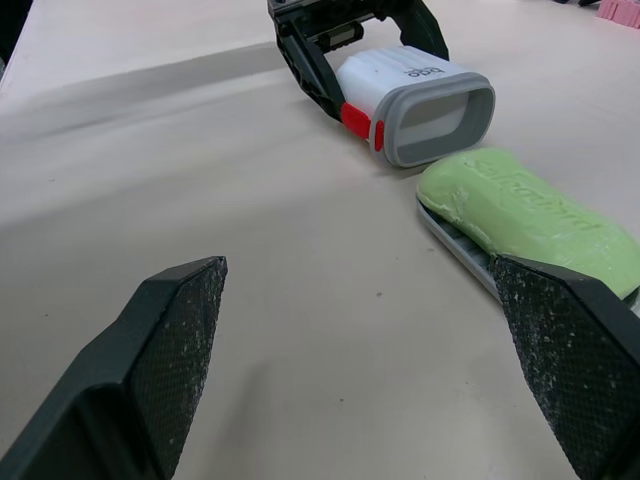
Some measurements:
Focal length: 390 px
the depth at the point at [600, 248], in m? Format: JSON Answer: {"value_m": 0.131}
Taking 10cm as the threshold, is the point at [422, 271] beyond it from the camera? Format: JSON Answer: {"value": true}
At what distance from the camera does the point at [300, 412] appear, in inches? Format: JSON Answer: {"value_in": 4.8}
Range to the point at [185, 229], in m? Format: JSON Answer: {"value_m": 0.195}
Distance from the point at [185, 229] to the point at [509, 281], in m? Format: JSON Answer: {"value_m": 0.152}
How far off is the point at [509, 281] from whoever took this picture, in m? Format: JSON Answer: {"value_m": 0.096}
